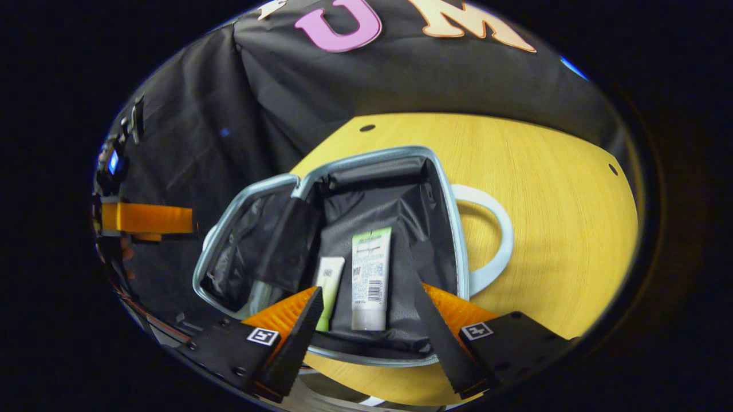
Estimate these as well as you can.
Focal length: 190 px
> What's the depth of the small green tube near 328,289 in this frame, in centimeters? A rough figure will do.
23 centimeters
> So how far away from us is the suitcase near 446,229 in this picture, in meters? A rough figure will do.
0.19 meters
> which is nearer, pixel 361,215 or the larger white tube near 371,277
the larger white tube near 371,277
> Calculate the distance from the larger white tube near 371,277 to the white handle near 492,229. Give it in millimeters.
192 millimeters
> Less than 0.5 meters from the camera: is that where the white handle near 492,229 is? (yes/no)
yes
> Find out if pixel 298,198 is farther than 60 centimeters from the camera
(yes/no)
no
